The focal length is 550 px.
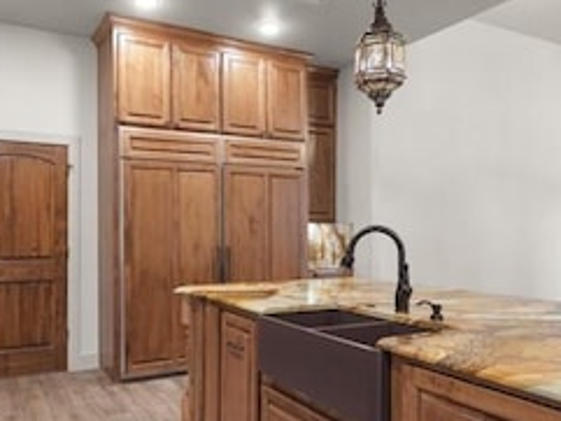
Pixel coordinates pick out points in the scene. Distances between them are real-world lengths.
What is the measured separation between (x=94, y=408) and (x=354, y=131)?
353 cm

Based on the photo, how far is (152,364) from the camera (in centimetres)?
433

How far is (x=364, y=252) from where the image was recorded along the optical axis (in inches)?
219

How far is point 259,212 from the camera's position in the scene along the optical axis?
15.9ft

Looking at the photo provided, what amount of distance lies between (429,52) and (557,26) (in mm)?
1778

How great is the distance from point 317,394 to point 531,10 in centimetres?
554

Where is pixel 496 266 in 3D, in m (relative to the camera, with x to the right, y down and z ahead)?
(2.49, 0.66, 6.39)

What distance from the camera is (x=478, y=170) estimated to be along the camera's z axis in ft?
20.5

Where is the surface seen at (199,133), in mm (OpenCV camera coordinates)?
(-697, -634, 4608)

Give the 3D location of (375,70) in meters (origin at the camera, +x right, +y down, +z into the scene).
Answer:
(0.54, -0.79, 3.20)

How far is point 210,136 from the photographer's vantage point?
4665mm

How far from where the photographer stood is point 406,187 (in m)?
5.60

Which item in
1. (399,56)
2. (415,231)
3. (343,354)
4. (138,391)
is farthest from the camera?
(415,231)

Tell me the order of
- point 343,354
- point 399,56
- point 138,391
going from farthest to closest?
point 138,391, point 399,56, point 343,354

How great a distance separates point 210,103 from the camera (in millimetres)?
4677

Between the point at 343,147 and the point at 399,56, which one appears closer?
the point at 399,56

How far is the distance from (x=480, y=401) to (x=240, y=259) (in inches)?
140

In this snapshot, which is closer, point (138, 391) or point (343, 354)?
point (343, 354)

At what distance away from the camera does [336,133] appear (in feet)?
19.1

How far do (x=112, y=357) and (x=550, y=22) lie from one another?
5807mm

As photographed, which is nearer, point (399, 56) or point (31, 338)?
point (399, 56)

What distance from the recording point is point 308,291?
9.46 feet

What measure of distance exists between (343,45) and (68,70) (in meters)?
2.47
